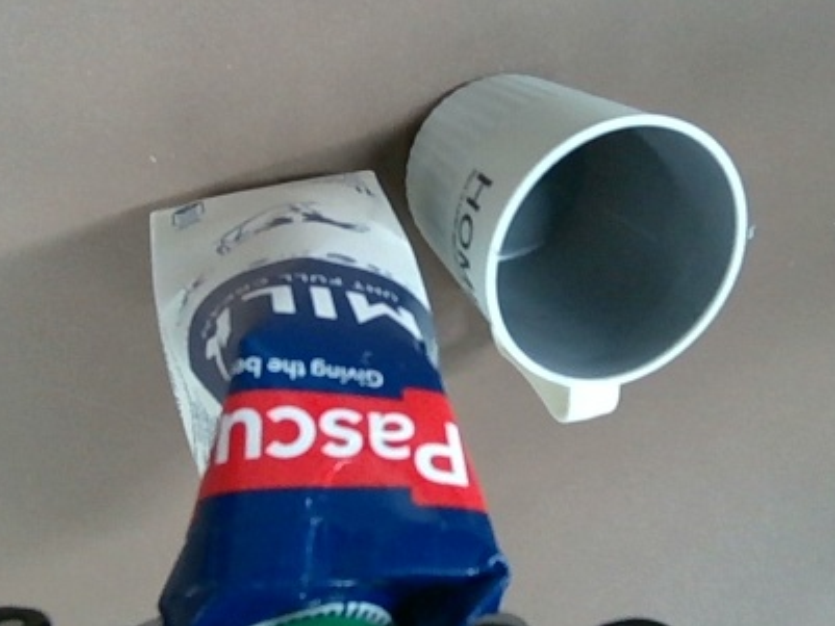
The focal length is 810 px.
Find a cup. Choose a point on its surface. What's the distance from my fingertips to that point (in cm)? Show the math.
Where the fingertips would meet: at (364, 611), depth ≈ 16.4 cm
Cup: at (586, 215), depth ≈ 30.9 cm
Ahead = object depth - fingertip depth = 30.9 - 16.4 = 14.5 cm
Right of the fingertips ≈ 7.6 cm
Down from the fingertips ≈ -9.7 cm
Straight-line distance = √(ahead² + right² + down²) = √(14.5² + 7.6² + (-9.7)²) = 19.0 cm
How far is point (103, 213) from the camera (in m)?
0.277
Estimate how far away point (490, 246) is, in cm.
21.5
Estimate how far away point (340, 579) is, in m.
0.103
